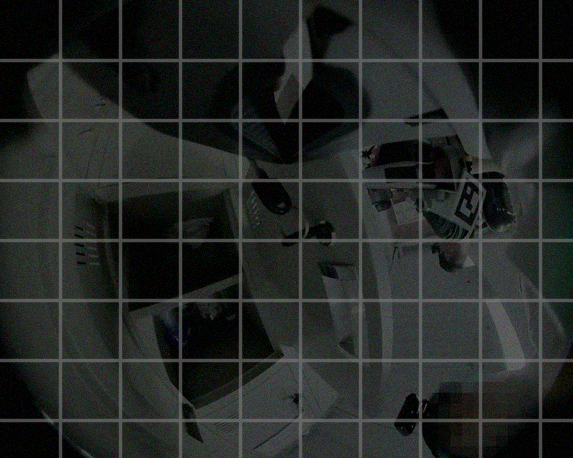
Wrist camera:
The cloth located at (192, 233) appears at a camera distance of 416 mm.
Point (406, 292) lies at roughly 2061 mm from the camera.
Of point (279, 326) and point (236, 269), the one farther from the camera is point (236, 269).
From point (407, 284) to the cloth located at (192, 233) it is 3684 mm.
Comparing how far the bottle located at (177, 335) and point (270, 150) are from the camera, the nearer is point (270, 150).
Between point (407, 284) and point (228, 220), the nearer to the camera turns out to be point (228, 220).
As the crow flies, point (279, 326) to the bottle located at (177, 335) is 313 mm.
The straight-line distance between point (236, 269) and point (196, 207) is 201 mm.
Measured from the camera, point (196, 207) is 314 mm away.
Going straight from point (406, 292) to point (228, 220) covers 3366 mm.
